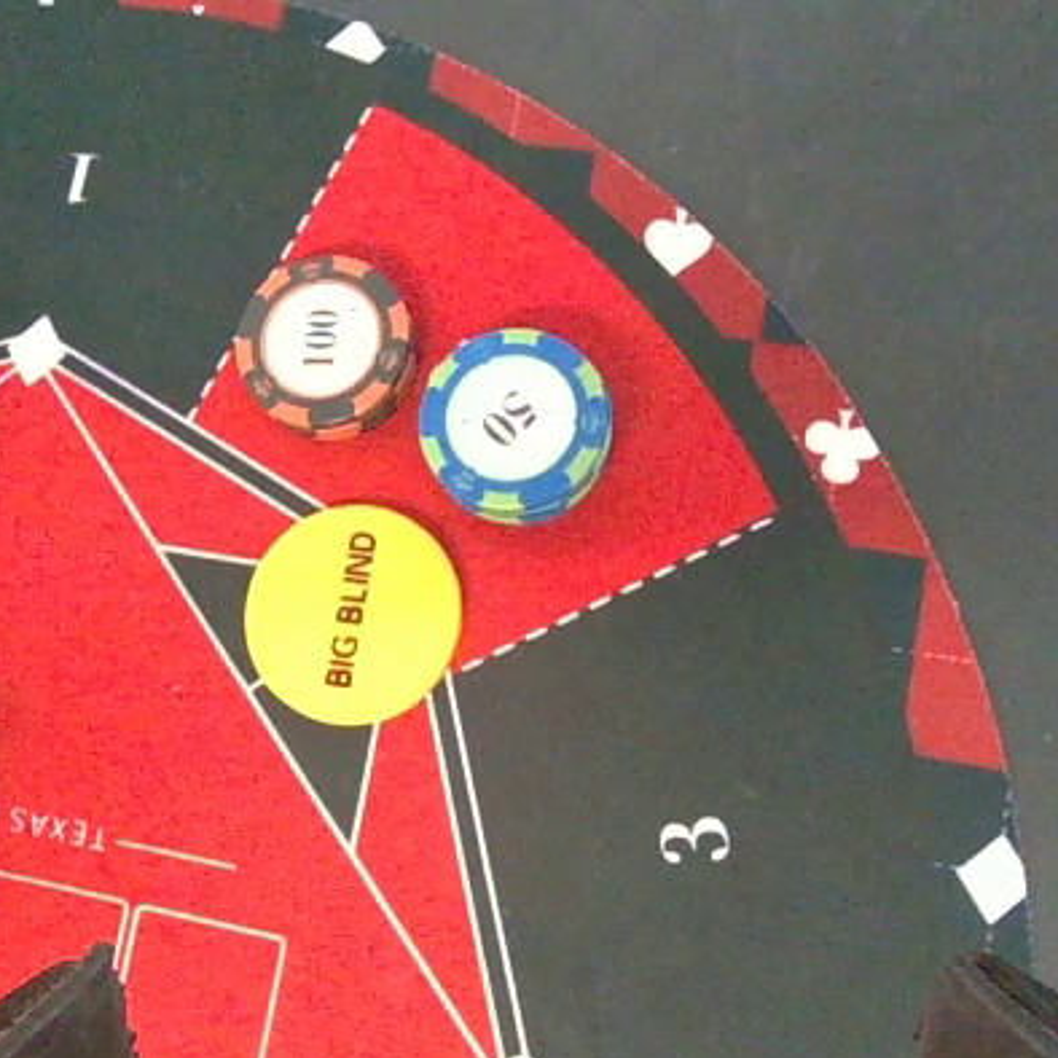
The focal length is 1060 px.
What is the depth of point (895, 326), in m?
0.228
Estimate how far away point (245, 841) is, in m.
0.230
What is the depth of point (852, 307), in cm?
23.0
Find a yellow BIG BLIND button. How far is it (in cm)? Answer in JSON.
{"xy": [353, 618], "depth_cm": 23.0}
